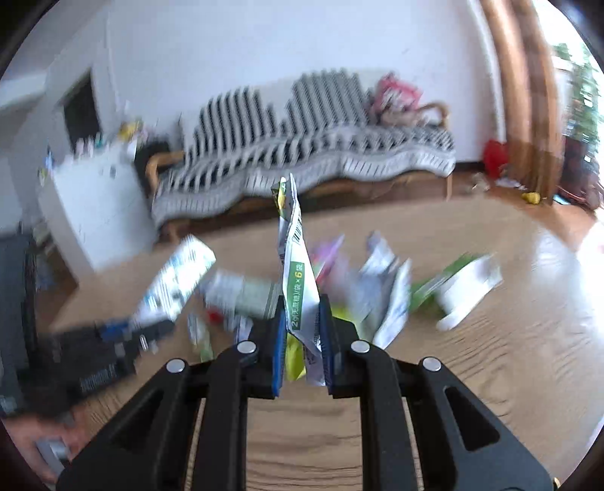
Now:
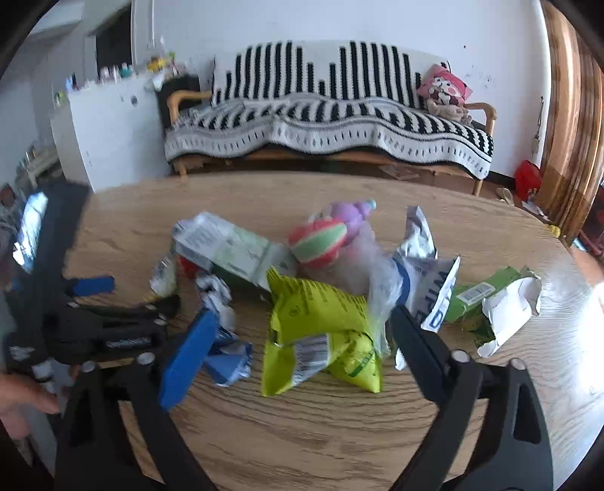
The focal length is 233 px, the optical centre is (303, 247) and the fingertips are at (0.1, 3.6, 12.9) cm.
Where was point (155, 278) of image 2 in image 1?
[190, 330]
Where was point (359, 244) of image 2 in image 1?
[335, 271]
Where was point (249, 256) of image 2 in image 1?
[260, 297]
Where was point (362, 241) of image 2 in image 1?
[337, 268]
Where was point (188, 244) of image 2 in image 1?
[215, 297]
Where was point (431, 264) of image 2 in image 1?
[386, 274]
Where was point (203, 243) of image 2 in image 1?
[226, 293]
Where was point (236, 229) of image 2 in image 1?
[245, 278]
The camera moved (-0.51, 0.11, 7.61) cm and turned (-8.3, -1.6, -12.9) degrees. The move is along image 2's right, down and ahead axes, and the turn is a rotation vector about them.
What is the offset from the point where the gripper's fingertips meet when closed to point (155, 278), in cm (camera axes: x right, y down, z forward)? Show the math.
Same point in image 1: (190, 330)
Lens distortion: too large to triangulate
Depth ≈ 18.5 cm
Right of the camera ≈ -13.9 cm
Down from the camera ≈ 2.9 cm
Offset = (right, down, depth) - fingertips = (-13.9, 2.9, 18.5) - (0.1, 3.6, 12.9) = (-14.0, -0.7, 5.6) cm
Would closing now pinch that exact spot? no
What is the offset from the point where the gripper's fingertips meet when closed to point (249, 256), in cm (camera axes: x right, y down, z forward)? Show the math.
Same point in image 1: (260, 297)
Lens distortion: too large to triangulate
Depth ≈ 18.8 cm
Right of the camera = (x - centre x) * depth / focal length = (249 - 303) * 18.8 / 233 = -4.4 cm
Down from the camera = (y - centre y) * depth / focal length = (256 - 247) * 18.8 / 233 = 0.7 cm
Offset = (right, down, depth) - fingertips = (-4.4, 0.7, 18.8) - (0.1, 3.6, 12.9) = (-4.5, -2.9, 5.9) cm
Would closing now pinch that exact spot? no
